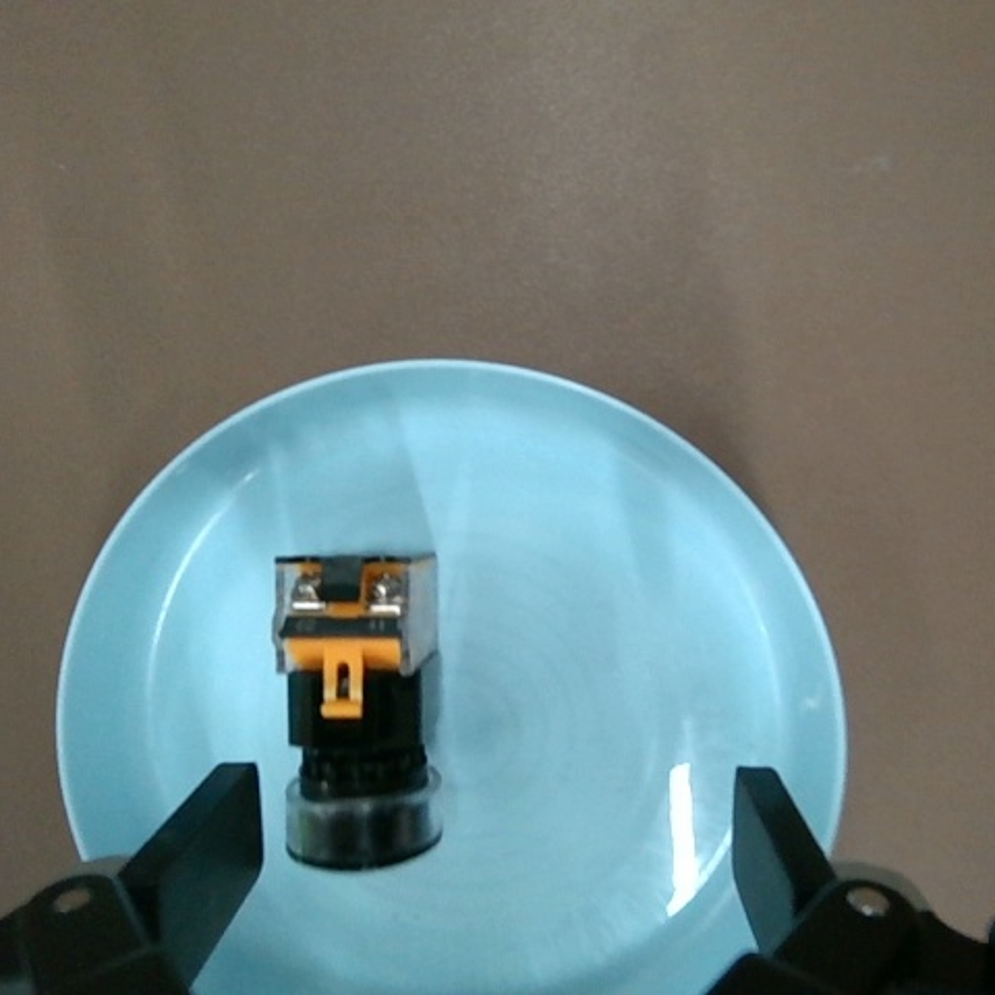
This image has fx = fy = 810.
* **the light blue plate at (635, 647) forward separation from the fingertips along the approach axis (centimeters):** 3.4
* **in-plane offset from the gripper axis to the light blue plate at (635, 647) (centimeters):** 3.2 to the right, 2.5 up
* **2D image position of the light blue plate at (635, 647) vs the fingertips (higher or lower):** higher
